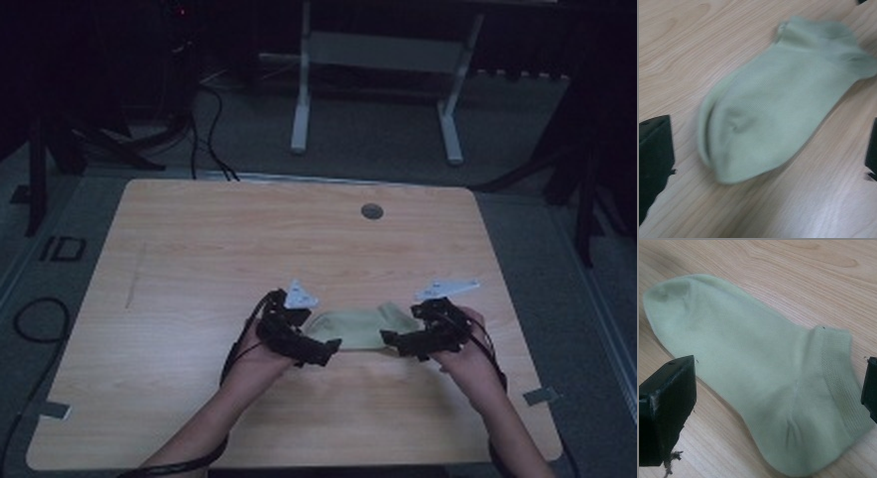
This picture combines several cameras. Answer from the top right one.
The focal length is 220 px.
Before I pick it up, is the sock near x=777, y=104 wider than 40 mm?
Yes.
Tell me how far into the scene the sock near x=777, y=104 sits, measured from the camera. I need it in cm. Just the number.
17.2
